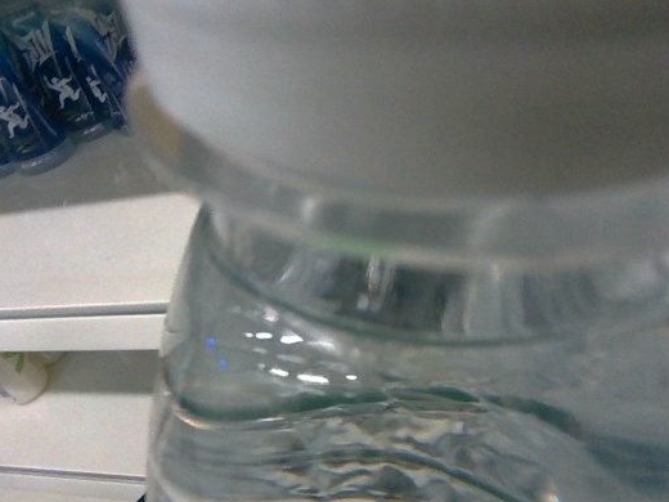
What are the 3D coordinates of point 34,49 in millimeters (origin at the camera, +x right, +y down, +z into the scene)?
(-319, -215, 532)

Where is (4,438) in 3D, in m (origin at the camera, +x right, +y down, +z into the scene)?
(-0.453, 0.258, 0.687)

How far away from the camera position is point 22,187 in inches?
22.05

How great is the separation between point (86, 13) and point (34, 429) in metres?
0.542

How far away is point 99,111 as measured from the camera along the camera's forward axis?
579mm

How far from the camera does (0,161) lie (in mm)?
582

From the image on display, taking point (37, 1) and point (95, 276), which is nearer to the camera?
point (95, 276)

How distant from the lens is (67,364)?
0.763 metres

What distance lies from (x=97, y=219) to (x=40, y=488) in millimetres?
403

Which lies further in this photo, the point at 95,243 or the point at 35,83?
the point at 35,83

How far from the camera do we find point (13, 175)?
590 mm

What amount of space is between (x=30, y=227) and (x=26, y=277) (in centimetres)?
8.8

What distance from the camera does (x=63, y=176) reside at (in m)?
0.552

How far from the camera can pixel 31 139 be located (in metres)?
0.550

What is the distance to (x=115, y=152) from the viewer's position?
56.9 centimetres

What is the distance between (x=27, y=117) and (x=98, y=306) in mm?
302

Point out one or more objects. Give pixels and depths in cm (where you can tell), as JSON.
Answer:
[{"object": "bottle run white shelves", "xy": [30, 264], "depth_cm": 43.3}, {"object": "water bottle", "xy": [416, 354]}]

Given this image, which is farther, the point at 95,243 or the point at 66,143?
the point at 66,143
